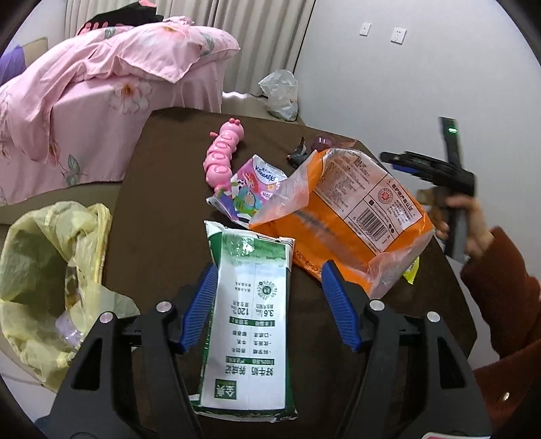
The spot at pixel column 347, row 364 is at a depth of 14.4 centimetres.
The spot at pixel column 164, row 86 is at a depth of 31.4 centimetres.
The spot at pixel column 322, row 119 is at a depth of 131.6 centimetres.
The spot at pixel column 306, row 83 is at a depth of 151.4 centimetres.
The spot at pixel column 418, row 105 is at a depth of 55.2 centimetres.
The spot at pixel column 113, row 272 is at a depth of 13.9 centimetres.
